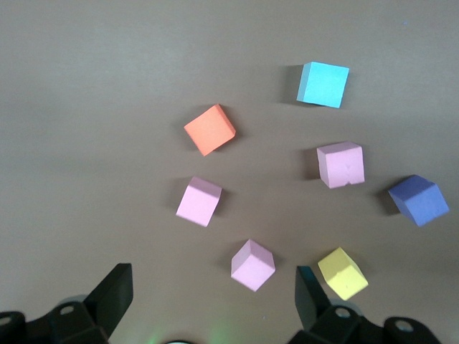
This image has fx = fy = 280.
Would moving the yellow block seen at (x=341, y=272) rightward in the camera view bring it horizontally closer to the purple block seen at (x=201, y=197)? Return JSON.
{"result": "no"}

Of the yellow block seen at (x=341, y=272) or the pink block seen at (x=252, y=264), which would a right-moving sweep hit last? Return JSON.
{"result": "the yellow block"}

